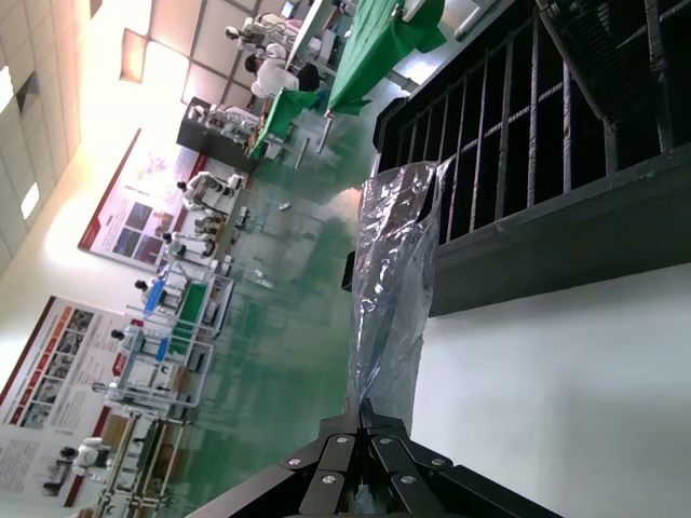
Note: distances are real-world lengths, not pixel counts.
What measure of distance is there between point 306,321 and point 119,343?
15.553 ft

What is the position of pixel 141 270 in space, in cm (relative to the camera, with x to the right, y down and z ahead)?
(-349.8, 23.3, 735.4)

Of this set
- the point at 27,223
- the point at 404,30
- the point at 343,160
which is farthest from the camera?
the point at 27,223

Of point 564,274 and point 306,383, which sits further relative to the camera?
point 306,383

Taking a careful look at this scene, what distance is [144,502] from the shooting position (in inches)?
212.47

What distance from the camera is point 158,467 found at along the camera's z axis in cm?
561.9

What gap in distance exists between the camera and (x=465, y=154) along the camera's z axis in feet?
1.751

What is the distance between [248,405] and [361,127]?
289.7cm

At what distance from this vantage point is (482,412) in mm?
517

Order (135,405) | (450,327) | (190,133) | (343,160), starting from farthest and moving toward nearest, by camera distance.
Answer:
1. (190,133)
2. (135,405)
3. (343,160)
4. (450,327)

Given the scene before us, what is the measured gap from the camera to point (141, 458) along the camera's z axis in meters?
5.555

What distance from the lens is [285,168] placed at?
6.439m

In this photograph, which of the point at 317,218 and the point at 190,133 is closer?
the point at 317,218

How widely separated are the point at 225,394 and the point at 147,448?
157.8 centimetres

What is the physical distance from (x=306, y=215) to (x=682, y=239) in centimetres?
436.6

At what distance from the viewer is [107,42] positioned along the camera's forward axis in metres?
7.111

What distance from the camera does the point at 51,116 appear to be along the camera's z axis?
619.3 centimetres

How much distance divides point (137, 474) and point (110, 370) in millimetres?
1882

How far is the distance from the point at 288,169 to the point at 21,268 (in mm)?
4561

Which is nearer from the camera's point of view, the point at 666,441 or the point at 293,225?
the point at 666,441

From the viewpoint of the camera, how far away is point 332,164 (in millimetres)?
4464

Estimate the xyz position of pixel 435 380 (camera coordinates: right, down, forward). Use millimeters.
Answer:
(135, 179, 612)

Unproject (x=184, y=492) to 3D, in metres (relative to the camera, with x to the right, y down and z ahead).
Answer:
(-1.912, 2.843, 5.059)
